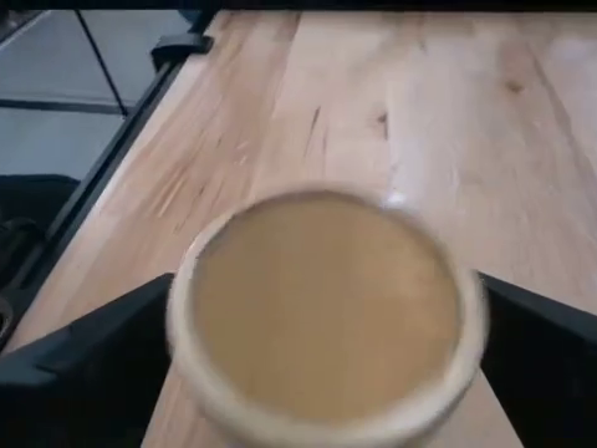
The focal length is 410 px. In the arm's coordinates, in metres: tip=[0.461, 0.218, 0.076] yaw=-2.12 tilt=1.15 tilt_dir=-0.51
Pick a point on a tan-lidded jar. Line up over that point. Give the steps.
Tan-lidded jar: at (327, 316)
Where the gripper would land: (323, 292)
Error right in the picture ~ 0.000 m
Error up in the picture ~ -0.016 m
Picture right, in the arm's axes = (cos(yaw), sin(yaw)) = (cos(-2.12), sin(-2.12)) = (-0.522, -0.853)
Picture up, in the arm's axes = (-sin(yaw), cos(yaw)) = (0.853, -0.522)
Move = error right * picture right + error up * picture up = 0.000 * (-0.522, -0.853) + (-0.016) * (0.853, -0.522) = (-0.014, 0.008) m
New position = tip + move = (0.461, 0.218) + (-0.014, 0.008) = (0.447, 0.226) m
Distance to move = sqrt((-0.014)**2 + 0.008**2) = 0.016 m
Lined up already (within 0.02 m)? 0.016 < 0.02, so yes
